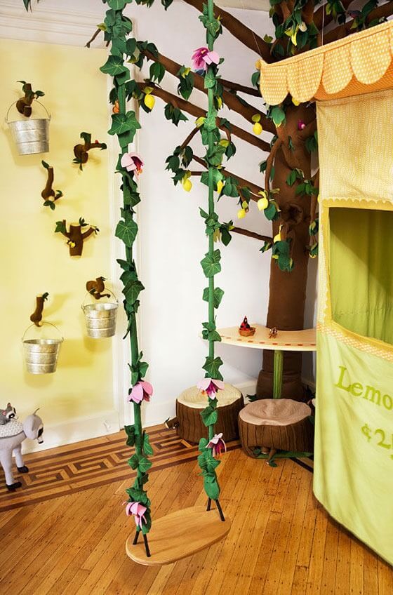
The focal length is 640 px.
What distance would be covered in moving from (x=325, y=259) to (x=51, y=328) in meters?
1.72

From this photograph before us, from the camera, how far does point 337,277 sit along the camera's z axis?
121 inches

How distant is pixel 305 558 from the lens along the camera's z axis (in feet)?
8.99

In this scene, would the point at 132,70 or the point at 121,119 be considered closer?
the point at 121,119

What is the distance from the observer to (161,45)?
3.84 metres

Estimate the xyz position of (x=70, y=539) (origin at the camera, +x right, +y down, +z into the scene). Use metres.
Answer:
(-0.57, 1.10, 2.91)

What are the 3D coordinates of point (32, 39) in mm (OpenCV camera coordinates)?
(-896, -1410, 3488)

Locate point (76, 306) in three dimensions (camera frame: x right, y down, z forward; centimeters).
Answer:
(-72, 5, 383)

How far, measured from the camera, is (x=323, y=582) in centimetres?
259

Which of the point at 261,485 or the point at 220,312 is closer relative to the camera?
the point at 261,485

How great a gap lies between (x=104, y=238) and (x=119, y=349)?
695 mm

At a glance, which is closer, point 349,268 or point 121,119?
point 121,119

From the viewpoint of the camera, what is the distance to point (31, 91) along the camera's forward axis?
346 centimetres

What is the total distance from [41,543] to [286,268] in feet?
6.25

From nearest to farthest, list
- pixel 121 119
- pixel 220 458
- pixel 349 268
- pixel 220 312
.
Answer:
pixel 121 119, pixel 349 268, pixel 220 458, pixel 220 312

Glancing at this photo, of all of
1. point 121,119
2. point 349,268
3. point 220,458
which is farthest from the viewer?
point 220,458

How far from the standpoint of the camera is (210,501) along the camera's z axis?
8.78 feet

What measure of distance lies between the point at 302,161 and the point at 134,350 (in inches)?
80.3

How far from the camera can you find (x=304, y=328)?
4.49 metres

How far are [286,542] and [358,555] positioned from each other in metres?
0.32

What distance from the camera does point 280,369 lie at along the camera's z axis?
12.8 feet

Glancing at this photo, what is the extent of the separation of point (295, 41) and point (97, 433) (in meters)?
2.55

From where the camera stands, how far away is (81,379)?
3.94 metres
